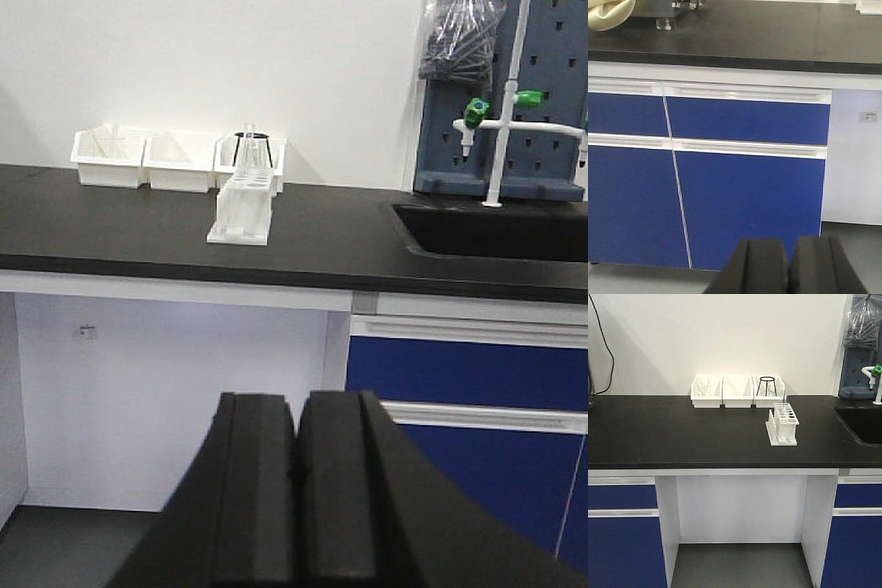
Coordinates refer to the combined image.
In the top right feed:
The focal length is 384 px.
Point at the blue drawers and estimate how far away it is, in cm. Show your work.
Location: (742, 119)
Edges: (670, 117), (827, 125)
Size in pixels = √((827 - 670)² + (125 - 117)²) = 157 px
Physical size ≈ 37.9 cm
Distance = focal length · physical size / size in pixels = 384 · 37.9 / 157 = 92.7 cm
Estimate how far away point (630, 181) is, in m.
1.043
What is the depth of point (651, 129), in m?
0.953
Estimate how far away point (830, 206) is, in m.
1.438
